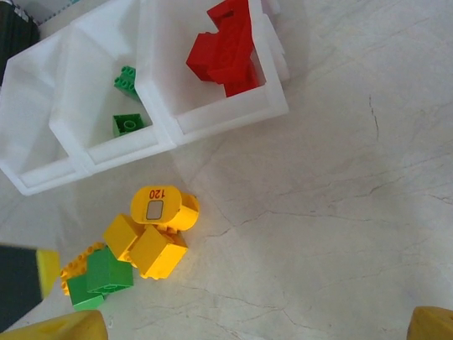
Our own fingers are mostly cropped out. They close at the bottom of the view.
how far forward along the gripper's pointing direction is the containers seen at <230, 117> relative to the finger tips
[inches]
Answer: 9.4 in
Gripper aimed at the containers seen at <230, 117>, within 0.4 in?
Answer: No
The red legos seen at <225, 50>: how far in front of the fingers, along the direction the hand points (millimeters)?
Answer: 278 mm
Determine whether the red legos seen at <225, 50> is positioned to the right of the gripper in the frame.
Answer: No
